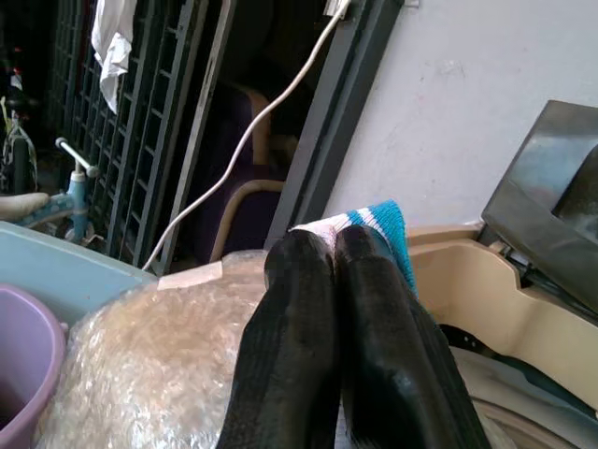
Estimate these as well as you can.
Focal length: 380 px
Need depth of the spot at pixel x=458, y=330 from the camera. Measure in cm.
approximately 41.3 cm

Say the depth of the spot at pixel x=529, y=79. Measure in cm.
approximately 54.9 cm

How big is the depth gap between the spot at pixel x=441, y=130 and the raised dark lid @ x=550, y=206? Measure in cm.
approximately 28.5 cm

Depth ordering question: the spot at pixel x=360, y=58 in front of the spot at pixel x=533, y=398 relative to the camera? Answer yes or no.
no

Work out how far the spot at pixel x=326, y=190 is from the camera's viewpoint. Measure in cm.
approximately 80.0 cm

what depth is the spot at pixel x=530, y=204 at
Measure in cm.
approximately 37.4 cm

